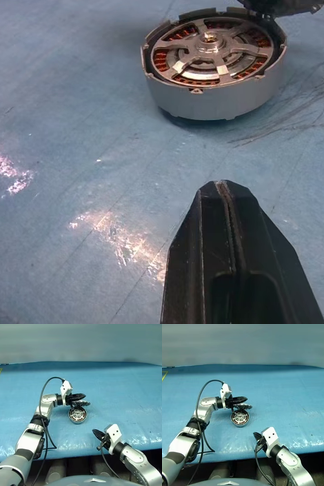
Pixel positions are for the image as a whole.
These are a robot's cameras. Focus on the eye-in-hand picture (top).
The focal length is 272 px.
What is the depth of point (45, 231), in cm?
14.9
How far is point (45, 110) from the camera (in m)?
0.209
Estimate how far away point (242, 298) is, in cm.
6.1
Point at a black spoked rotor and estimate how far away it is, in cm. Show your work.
Pixel: (211, 54)
Opposite edges: (151, 58), (273, 43)
Span in the image = √((273 − 151)² + (58 − 43)²) = 123 px
Real span ≈ 7.7 cm
Distance from the camera = focal length × real span ÷ span in the image = 272 × 7.7 ÷ 123 = 17.0 cm
